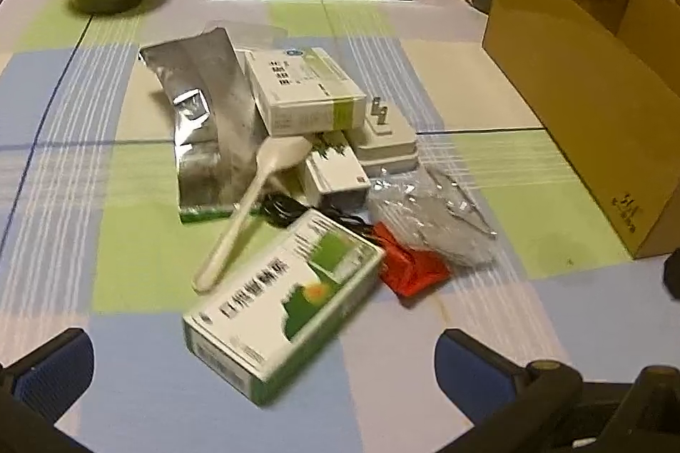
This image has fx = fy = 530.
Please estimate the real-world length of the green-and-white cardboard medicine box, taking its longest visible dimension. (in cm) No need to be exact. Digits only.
11
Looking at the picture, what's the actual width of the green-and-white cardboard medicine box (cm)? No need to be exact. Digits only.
6
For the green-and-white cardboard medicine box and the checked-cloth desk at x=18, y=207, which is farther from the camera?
checked-cloth desk
